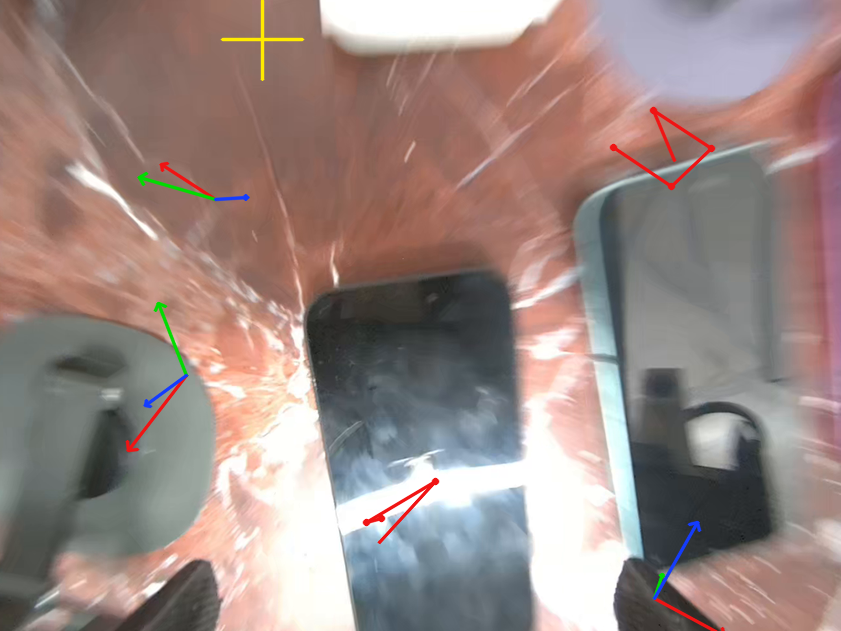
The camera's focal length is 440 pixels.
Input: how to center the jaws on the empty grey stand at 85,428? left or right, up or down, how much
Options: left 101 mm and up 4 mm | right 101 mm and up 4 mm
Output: left 101 mm and up 4 mm
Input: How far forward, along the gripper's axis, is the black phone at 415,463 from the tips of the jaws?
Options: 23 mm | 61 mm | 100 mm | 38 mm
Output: 61 mm
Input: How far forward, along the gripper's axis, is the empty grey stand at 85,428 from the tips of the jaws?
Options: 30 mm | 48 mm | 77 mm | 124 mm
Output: 48 mm
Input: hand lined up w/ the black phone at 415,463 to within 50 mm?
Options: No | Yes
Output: Yes
